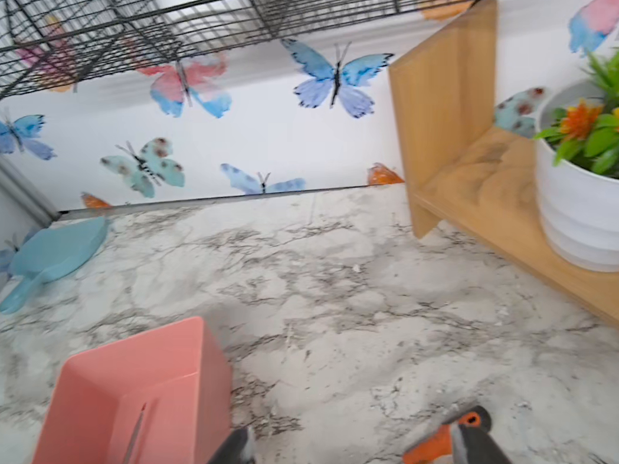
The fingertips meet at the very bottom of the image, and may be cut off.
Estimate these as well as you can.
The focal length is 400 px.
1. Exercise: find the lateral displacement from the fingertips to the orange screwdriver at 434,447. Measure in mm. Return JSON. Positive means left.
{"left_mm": -75}
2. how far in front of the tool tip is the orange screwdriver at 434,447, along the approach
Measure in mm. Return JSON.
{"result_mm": 164}
